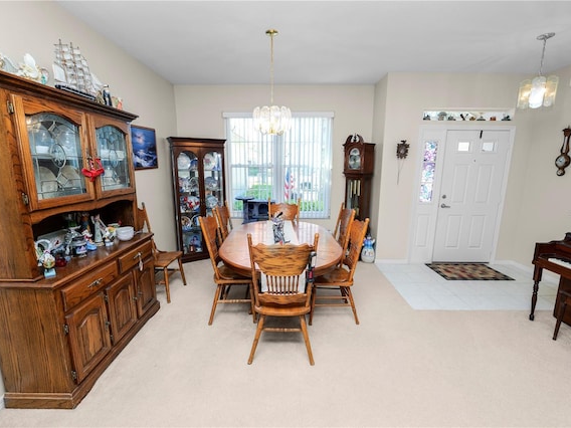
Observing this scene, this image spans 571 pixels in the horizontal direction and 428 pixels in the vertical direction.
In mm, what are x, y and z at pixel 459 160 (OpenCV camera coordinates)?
(2602, -804, 3910)

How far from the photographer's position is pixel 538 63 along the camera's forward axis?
128 inches

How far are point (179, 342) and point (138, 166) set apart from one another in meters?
2.17

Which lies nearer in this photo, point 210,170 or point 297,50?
point 297,50

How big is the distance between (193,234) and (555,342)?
4.38 m

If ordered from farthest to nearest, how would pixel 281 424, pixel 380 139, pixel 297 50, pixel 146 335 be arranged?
pixel 380 139, pixel 297 50, pixel 146 335, pixel 281 424

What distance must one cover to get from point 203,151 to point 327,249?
2.60 meters

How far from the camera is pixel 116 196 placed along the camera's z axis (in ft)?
7.25

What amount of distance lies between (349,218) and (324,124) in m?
2.15

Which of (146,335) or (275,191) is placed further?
(275,191)

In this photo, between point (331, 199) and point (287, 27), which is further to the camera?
point (331, 199)

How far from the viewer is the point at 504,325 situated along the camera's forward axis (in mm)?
2564

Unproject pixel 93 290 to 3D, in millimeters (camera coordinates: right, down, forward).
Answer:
(-1340, 537, 1797)

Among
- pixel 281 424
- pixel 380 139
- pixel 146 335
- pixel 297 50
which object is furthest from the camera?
pixel 380 139

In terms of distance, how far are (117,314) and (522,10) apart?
4103 mm

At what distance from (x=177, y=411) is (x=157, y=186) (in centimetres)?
290

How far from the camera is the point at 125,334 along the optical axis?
2.18m

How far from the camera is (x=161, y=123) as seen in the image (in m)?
3.83

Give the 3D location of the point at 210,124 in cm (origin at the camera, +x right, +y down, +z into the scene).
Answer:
(-127, -153, 439)

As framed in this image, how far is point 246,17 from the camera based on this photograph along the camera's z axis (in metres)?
2.23

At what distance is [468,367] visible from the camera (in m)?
2.02

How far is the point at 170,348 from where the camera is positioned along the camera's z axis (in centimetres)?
219

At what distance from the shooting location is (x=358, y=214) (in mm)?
4391
